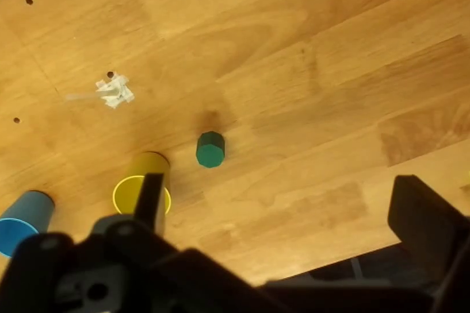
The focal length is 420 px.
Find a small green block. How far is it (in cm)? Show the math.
Pixel: (211, 148)
Edges: (210, 131), (210, 167)
Span in pixels = 167 − 131 = 36 px
Physical span ≈ 5.0 cm
Distance = focal length × physical span ÷ span in pixels = 420 × 5.0 ÷ 36 = 58.3 cm
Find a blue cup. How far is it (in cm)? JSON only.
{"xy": [33, 220], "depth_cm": 60.0}
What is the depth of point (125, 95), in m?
0.58
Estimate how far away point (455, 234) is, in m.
0.12
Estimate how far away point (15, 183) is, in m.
0.66
